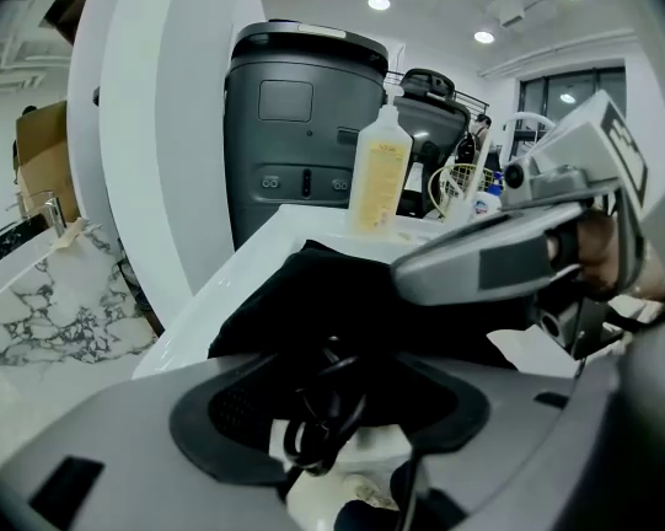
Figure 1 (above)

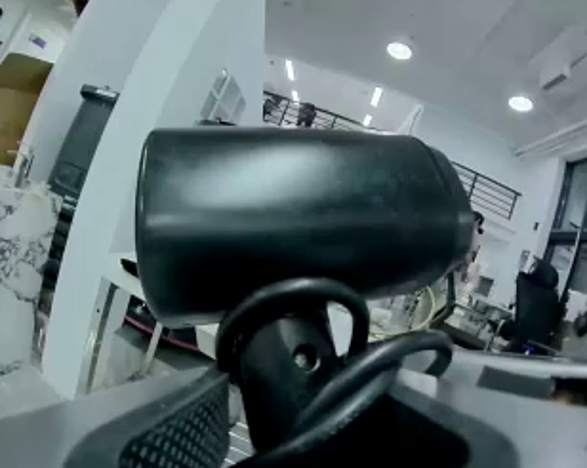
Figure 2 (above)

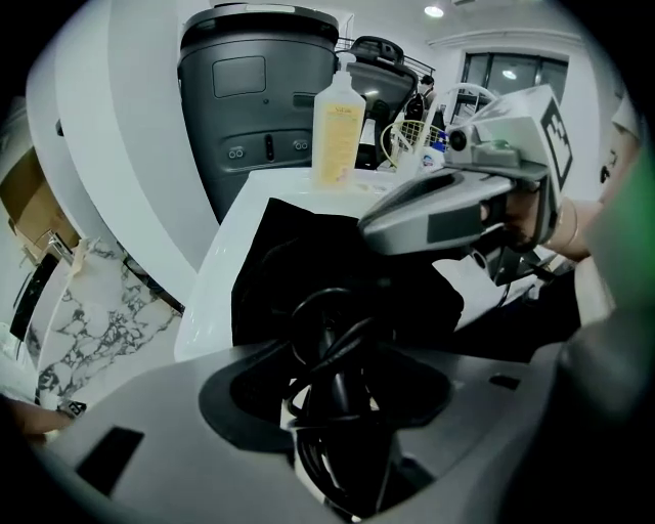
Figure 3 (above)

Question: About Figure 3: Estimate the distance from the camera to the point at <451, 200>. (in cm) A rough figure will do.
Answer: 7

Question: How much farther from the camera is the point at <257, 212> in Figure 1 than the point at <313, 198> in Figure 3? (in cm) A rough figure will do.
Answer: 22

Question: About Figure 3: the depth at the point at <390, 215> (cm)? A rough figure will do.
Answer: 9

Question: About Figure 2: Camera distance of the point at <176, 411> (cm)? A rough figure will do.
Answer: 7

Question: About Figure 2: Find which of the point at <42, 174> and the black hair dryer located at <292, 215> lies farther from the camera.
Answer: point at <42, 174>

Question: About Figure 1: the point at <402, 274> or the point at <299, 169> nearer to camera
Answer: point at <402, 274>

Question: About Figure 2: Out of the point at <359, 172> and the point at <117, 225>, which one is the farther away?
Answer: point at <117, 225>

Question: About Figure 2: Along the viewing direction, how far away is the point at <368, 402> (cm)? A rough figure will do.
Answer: 9

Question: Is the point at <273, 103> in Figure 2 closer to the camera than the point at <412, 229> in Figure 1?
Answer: no

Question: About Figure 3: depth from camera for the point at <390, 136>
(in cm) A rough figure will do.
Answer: 76

